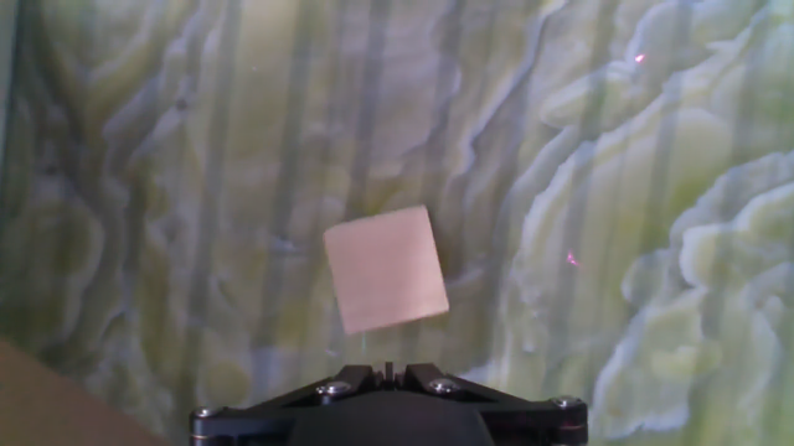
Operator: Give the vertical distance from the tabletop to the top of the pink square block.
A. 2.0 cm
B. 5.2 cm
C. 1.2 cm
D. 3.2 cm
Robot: B. 5.2 cm
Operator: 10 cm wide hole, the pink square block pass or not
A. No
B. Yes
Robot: B. Yes
